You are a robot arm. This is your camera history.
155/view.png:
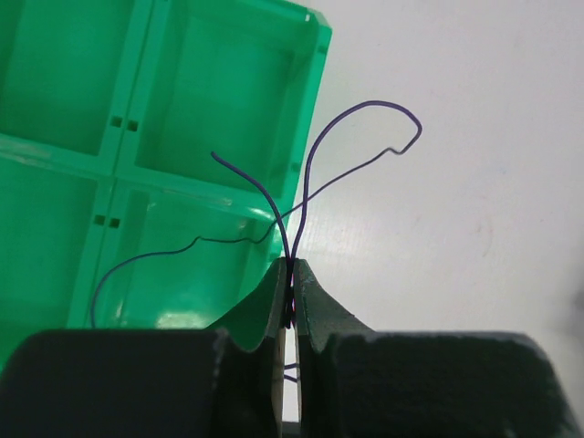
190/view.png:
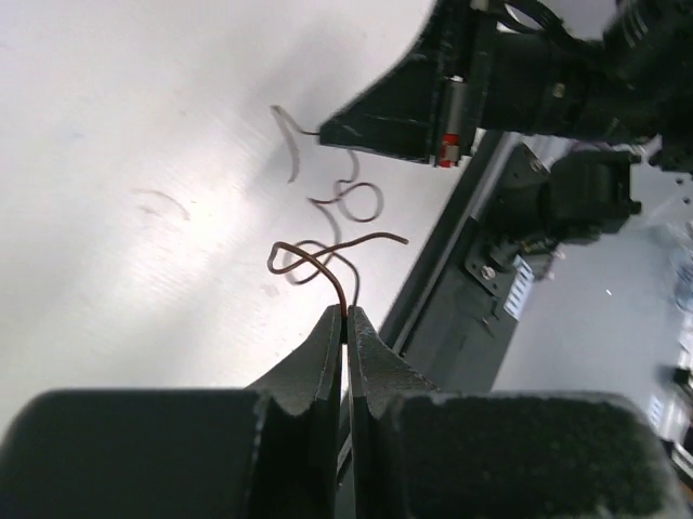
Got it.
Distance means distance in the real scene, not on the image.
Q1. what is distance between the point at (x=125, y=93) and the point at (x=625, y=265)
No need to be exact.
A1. 701 mm.

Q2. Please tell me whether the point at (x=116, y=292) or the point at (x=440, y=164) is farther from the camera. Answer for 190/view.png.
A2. The point at (x=116, y=292).

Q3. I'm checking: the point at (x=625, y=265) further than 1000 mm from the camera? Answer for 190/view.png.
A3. Nope.

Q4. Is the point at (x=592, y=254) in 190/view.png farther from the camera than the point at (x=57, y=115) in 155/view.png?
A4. Yep.

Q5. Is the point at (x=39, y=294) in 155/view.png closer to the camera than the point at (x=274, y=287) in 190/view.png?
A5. Yep.

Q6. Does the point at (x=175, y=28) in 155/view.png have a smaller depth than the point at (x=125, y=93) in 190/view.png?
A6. Yep.

